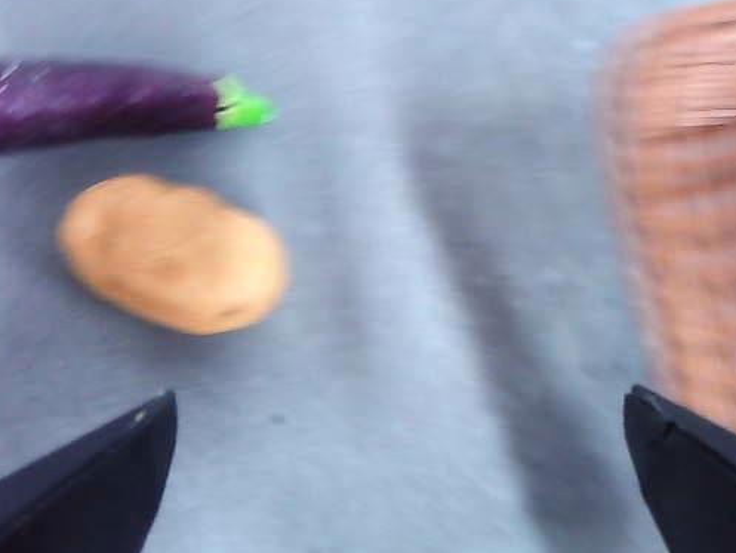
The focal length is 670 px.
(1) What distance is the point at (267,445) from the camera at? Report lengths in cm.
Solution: 32.1cm.
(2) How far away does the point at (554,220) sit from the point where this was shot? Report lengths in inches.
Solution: 17.3in.
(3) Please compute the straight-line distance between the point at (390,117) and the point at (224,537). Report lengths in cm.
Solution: 26.0cm.
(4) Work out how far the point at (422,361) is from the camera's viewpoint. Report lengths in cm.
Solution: 36.8cm.
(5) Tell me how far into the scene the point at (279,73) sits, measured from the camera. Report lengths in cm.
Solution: 40.8cm.
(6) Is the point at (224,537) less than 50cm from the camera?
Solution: Yes.
